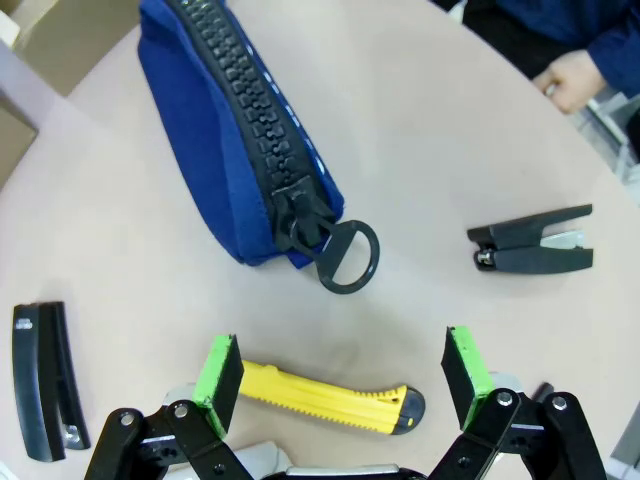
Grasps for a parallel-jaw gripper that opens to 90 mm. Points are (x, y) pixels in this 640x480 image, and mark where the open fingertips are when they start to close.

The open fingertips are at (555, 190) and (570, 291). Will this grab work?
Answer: Yes

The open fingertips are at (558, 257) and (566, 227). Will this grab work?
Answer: No

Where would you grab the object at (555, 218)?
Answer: [[526, 202], [537, 288]]

